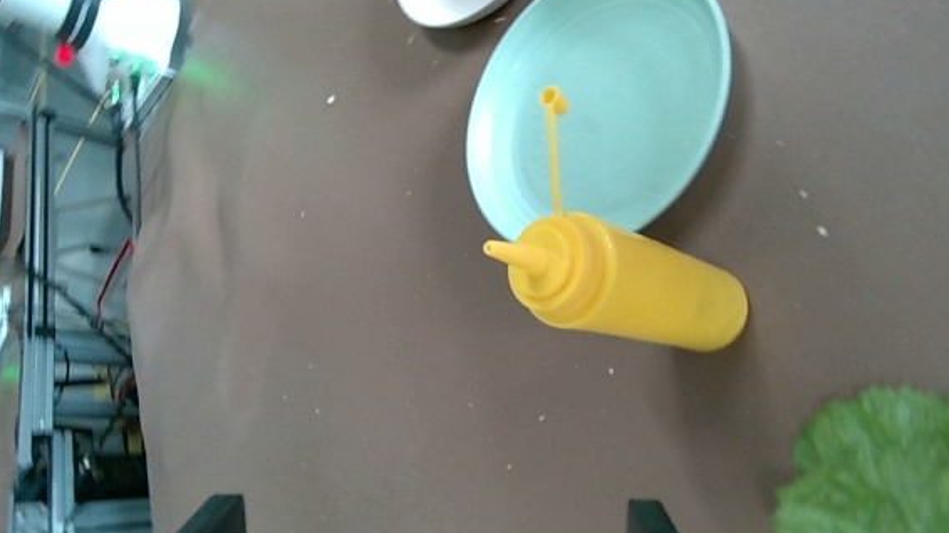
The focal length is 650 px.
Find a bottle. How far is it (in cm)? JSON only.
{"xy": [584, 274], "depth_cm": 24.3}
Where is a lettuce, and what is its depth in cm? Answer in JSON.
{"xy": [896, 518], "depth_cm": 28.0}
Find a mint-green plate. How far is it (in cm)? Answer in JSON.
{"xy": [627, 32], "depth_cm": 42.4}
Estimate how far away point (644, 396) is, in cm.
37.9
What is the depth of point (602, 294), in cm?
25.0
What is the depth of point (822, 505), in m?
0.30
